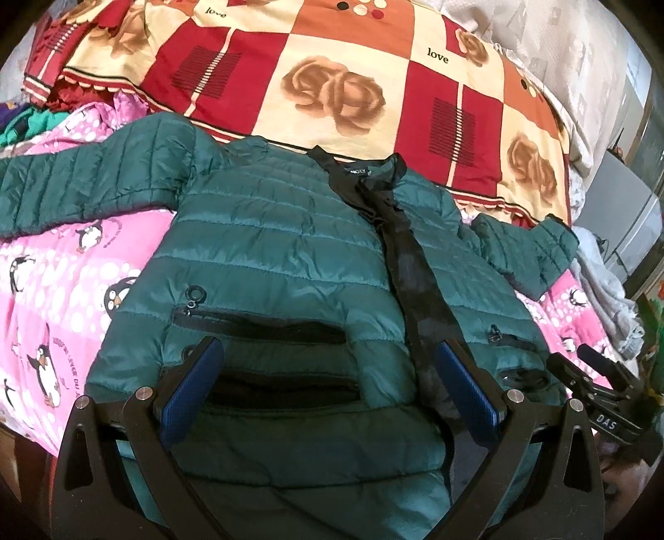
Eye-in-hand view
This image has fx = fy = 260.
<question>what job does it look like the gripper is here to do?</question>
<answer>probably folding or arranging a jacket</answer>
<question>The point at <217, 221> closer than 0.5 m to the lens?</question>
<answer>Yes</answer>
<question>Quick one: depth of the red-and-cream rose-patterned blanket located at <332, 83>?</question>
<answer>0.404 m</answer>
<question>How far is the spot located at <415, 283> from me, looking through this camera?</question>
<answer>0.227 m</answer>
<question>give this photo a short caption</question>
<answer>green quilted jacket laid out on a bed</answer>
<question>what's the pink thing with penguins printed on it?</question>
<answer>a blanket or bed sheet</answer>
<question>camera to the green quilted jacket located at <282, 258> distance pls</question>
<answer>0.196 m</answer>
